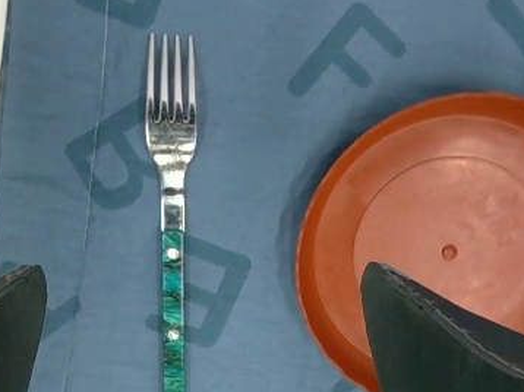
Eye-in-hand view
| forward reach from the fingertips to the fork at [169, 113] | 14 cm. |
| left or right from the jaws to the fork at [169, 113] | Left. |
